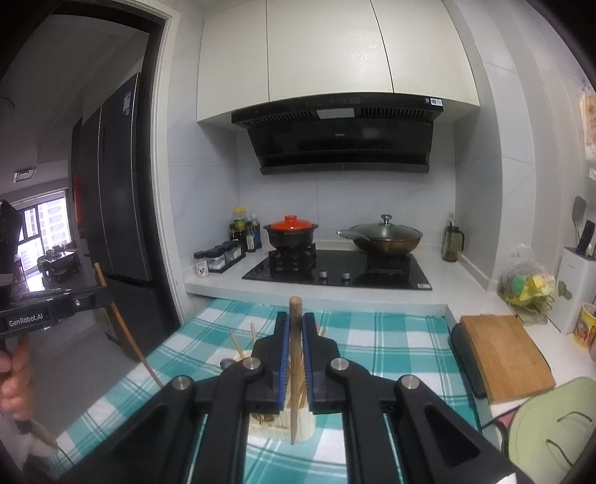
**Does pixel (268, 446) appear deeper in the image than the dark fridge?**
nope

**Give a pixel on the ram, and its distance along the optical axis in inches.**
I can't see the ram here.

